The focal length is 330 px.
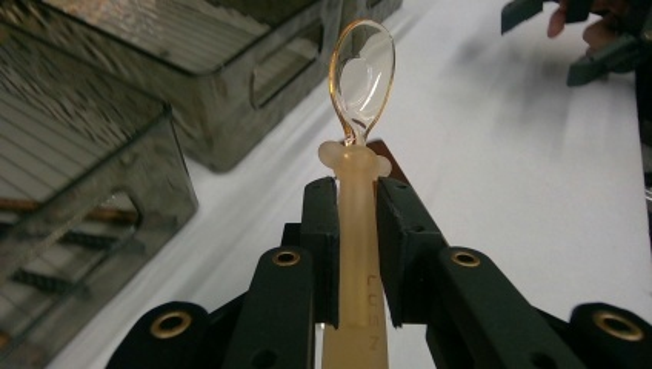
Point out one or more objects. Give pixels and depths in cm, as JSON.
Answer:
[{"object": "spoon", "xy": [362, 69], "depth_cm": 12.8}]

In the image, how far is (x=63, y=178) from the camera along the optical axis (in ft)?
0.662

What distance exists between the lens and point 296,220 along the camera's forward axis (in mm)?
206

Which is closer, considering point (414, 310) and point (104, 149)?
point (414, 310)

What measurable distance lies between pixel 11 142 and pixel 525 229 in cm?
34.0

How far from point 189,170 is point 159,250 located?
0.058 m

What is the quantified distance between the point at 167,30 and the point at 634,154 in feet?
1.389

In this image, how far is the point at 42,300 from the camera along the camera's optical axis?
0.522 ft

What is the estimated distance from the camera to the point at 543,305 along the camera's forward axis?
19.0 centimetres

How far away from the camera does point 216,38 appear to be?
31.1 centimetres

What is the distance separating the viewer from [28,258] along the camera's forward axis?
0.112 meters

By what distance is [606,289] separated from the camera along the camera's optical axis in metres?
0.200

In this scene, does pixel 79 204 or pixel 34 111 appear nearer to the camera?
pixel 79 204

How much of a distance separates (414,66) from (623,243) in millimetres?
213

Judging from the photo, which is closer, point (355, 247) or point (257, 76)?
point (355, 247)

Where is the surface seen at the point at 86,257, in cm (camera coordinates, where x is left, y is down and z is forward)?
(12.6, 3.8, 17.4)

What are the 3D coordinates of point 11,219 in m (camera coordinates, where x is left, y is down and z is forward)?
(0.173, 0.019, 0.182)

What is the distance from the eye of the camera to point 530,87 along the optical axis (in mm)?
317
